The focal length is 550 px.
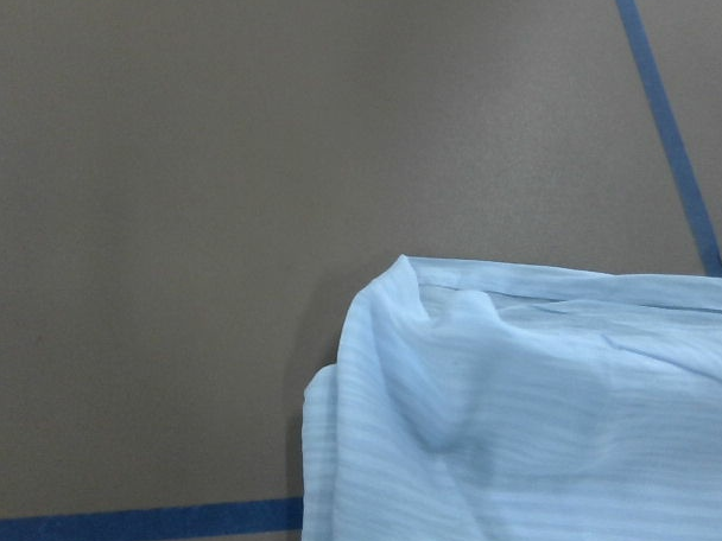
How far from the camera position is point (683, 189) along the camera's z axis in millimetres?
240

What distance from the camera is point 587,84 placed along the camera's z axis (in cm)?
25.7

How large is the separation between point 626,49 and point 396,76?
0.115 meters

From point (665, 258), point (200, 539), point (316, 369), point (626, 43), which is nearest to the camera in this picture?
point (200, 539)

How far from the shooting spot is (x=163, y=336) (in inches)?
7.83

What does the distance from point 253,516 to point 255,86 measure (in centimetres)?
17.3

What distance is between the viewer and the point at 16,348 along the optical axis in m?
0.194

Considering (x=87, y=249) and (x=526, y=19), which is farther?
(x=526, y=19)

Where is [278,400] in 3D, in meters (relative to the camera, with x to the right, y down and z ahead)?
(-0.029, 0.046, 0.194)

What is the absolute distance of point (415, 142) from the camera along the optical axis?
238 millimetres

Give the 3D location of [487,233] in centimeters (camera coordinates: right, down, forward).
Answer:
(5.1, -1.5, 22.5)

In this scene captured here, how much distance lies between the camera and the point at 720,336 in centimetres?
20.5

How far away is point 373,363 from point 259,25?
6.56 inches

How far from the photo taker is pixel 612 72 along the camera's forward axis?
261mm

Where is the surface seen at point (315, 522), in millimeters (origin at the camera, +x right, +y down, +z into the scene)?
(-14, 80, 174)

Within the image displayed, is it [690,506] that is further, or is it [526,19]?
[526,19]

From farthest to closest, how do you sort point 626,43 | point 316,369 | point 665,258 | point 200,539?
point 626,43 > point 665,258 > point 316,369 > point 200,539

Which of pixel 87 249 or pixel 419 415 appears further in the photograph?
pixel 87 249

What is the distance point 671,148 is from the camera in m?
0.247

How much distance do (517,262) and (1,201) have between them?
0.665 feet

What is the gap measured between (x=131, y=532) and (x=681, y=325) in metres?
0.206

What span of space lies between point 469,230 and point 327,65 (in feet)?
0.326

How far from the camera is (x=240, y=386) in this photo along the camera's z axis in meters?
0.195
